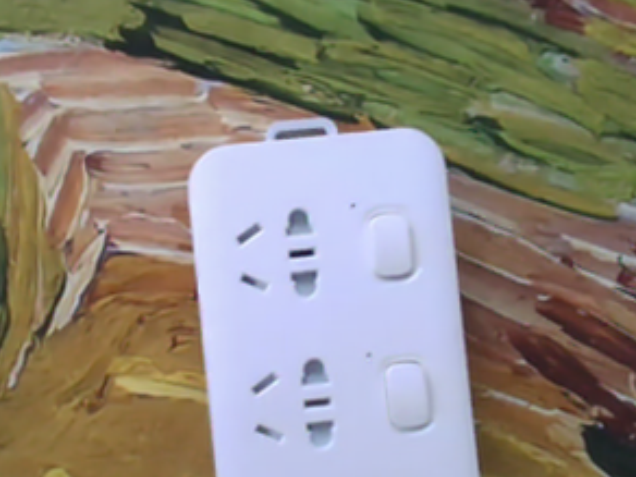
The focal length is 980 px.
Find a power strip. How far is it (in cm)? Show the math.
Location: (345, 451)
Opposite edges: (206, 353), (461, 324)
Apparent size = √((461 − 206)² + (353 − 324)²) = 257 px
Actual size ≈ 7.1 cm
Distance from the camera = focal length × actual size ÷ apparent size = 980 × 7.1 ÷ 257 = 27.1 cm
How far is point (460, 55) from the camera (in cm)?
30.2
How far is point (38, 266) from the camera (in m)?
0.293
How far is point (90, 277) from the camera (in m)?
0.294
